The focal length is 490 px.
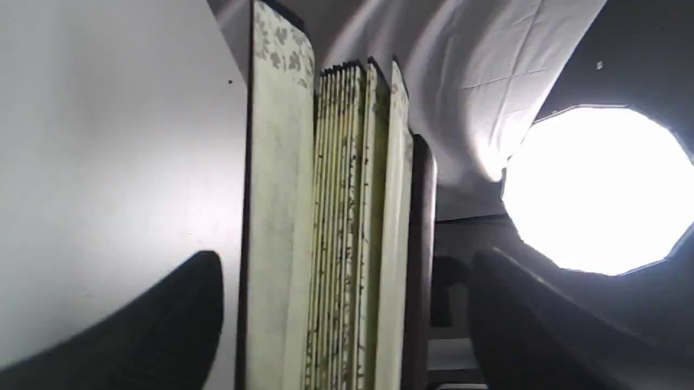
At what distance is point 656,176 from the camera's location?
9.830 feet

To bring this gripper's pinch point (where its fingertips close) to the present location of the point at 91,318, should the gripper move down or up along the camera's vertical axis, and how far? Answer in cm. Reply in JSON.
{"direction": "down", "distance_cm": 4.1}

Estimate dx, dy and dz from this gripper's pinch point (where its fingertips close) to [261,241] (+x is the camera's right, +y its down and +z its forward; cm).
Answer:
(-2.7, -0.6, 3.0)

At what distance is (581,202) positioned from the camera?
10.065ft

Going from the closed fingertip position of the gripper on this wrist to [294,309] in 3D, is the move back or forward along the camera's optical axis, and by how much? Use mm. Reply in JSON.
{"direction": "forward", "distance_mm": 40}

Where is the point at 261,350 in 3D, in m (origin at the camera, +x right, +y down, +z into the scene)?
(-0.024, 0.054, 0.145)

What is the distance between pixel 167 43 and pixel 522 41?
5.672 feet

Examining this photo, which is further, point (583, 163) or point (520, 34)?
point (583, 163)

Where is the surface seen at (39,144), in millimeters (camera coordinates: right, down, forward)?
(-118, -9, 193)

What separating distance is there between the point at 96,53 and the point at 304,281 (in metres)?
0.154

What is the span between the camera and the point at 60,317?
205mm

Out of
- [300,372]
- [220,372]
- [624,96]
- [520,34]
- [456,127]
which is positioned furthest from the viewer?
[624,96]

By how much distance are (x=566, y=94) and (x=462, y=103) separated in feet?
8.742

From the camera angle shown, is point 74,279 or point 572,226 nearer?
point 74,279

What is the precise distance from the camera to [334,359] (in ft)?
0.535

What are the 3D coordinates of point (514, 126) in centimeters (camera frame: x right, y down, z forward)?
(89.8, -20.8, 253.8)

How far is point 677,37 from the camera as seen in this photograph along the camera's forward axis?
348.9 cm

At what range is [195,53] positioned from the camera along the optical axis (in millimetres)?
371

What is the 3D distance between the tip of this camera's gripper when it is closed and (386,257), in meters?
0.066

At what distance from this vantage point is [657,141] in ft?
9.952

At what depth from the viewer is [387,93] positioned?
0.684 feet

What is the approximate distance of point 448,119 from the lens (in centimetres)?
224.5

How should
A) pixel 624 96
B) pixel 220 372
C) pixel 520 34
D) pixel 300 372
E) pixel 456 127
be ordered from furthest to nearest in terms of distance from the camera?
pixel 624 96 → pixel 456 127 → pixel 520 34 → pixel 220 372 → pixel 300 372

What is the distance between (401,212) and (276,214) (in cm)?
6.2

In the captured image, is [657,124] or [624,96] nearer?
[657,124]

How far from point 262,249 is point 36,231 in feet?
0.336

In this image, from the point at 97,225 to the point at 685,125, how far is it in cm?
420.9
